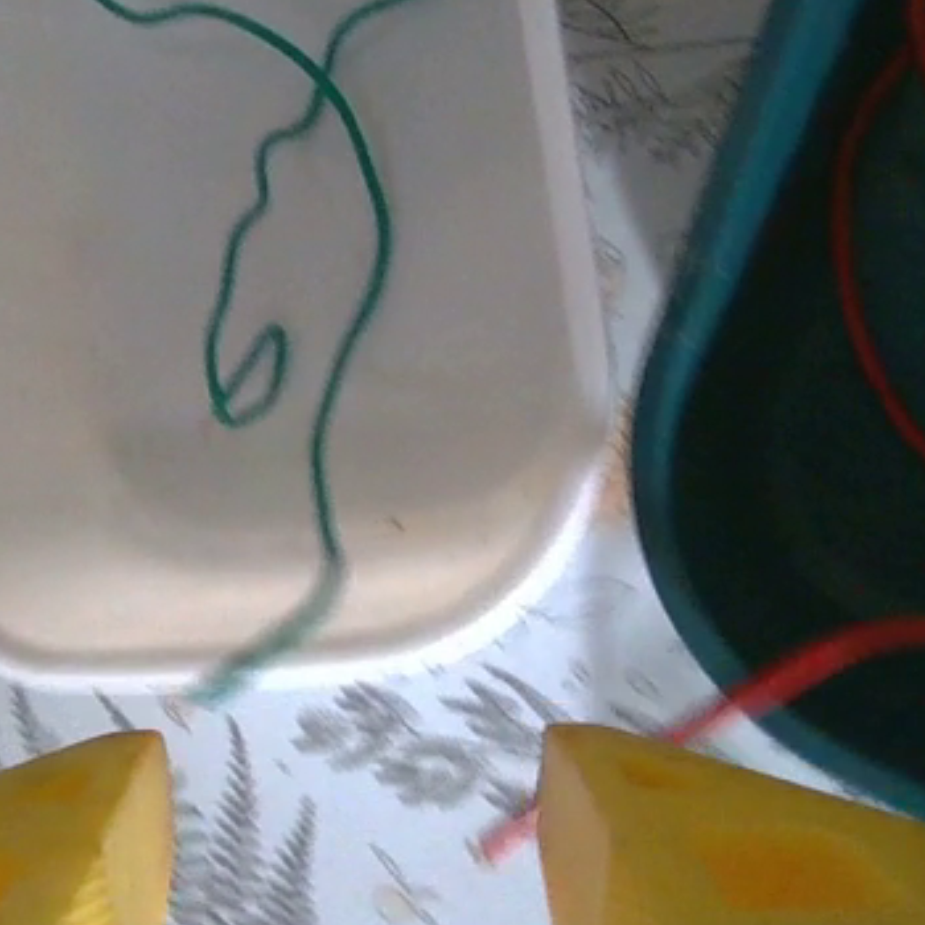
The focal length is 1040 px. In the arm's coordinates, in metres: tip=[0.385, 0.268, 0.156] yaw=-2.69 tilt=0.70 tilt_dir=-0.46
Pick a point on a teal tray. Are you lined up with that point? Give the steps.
Teal tray: pixel (791, 519)
Where the gripper would land, going straight down: (655, 608)
Offset right in the picture ≈ 0.028 m
Offset up in the picture ≈ 0.019 m
Picture right, in the arm's axes = (cos(yaw), sin(yaw)) = (cos(-2.69), sin(-2.69)) = (-0.900, -0.436)
Picture up, in the arm's axes = (-sin(yaw), cos(yaw)) = (0.436, -0.900)
Move = offset right * picture right + offset up * picture up = 0.028 * (-0.900, -0.436) + 0.019 * (0.436, -0.900) = (-0.017, -0.029) m
Target = tip + move = (0.385, 0.268) + (-0.017, -0.029) = (0.368, 0.239) m
Length of the move = sqrt((-0.017)^2 + (-0.029)^2) = 0.034 m
Lined up (within 0.02 m)? 0.034 >= 0.02, so no
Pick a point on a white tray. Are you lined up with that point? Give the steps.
White tray: pixel (91, 535)
Where the gripper would land, going straight down: (655, 608)
Offset right in the picture ≈ -0.135 m
Offset up in the picture ≈ 0.015 m
Picture right, in the arm's axes = (cos(yaw), sin(yaw)) = (cos(-2.69), sin(-2.69)) = (-0.900, -0.436)
Picture up, in the arm's axes = (-sin(yaw), cos(yaw)) = (0.436, -0.900)
Move = offset right * picture right + offset up * picture up = -0.135 * (-0.900, -0.436) + 0.015 * (0.436, -0.900) = (0.128, 0.045) m
Target = tip + move = (0.385, 0.268) + (0.128, 0.045) = (0.513, 0.313) m
Length of the move = sqrt(0.128^2 + 0.045^2) = 0.136 m
Lined up (within 0.02 m)? 0.136 >= 0.02, so no
